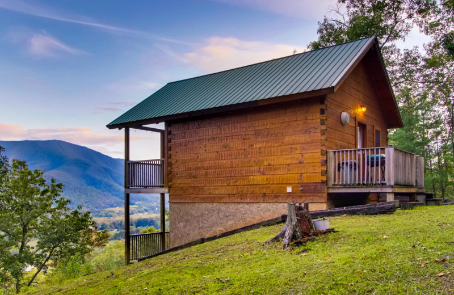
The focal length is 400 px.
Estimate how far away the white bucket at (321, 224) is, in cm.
836.7
